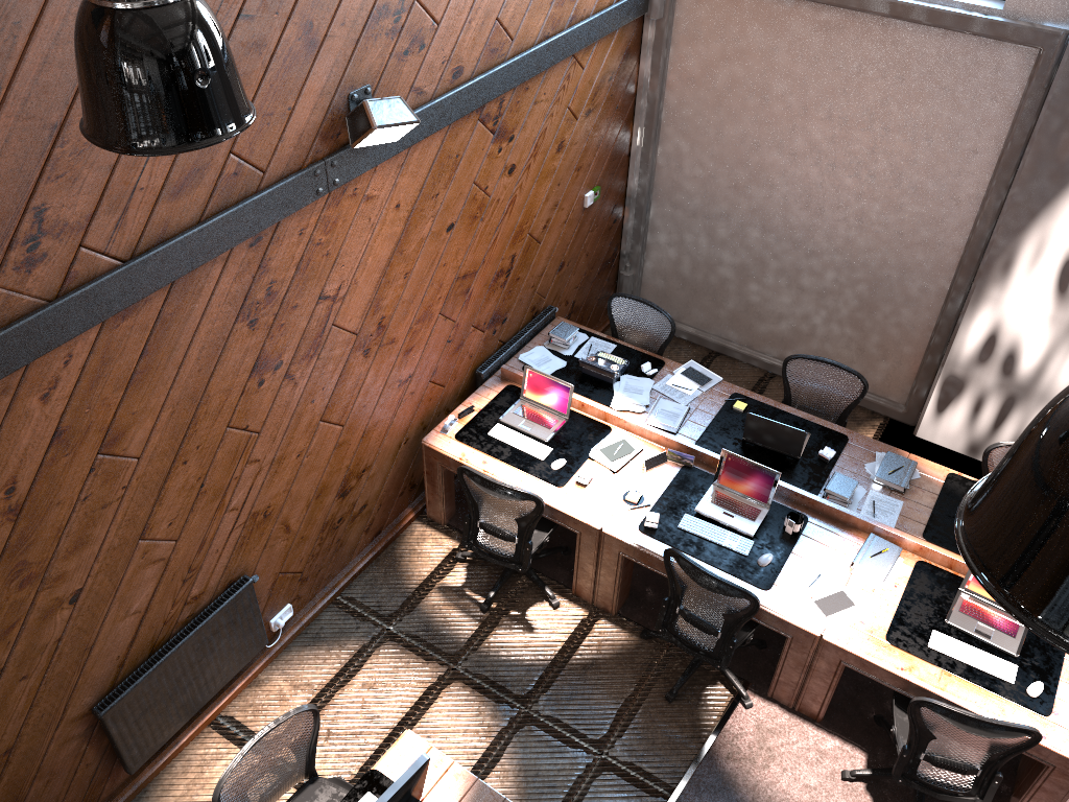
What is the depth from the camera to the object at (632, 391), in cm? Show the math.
Edge pixels: (615, 386), (650, 392)
True size across the line of sight ≈ 25.0 cm
Size in pixels = √((650 - 615)² + (392 - 386)²) = 36 px
Focal length ≈ 930 px
Depth = focal length · true size / size in pixels = 930 · 25.0 / 36 = 645.8 cm
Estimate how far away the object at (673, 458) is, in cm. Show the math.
Edge pixels: (644, 461), (694, 458)
True size across the line of sight ≈ 32.1 cm
Size in pixels = √((694 - 644)² + (461 - 458)²) = 50 px
Depth = focal length · true size / size in pixels = 930 · 32.1 / 50 = 597.1 cm
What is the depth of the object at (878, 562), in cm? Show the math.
Edge pixels: (887, 540), (859, 587)
True size across the line of sight ≈ 31.7 cm
Size in pixels = √((887 - 859)² + (587 - 540)²) = 55 px
Depth = focal length · true size / size in pixels = 930 · 31.7 / 55 = 536.0 cm
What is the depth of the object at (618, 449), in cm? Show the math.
Edge pixels: (600, 464), (631, 436)
True size across the line of sight ≈ 27.4 cm
Size in pixels = √((631 - 600)² + (464 - 436)²) = 42 px
Depth = focal length · true size / size in pixels = 930 · 27.4 / 42 = 606.7 cm
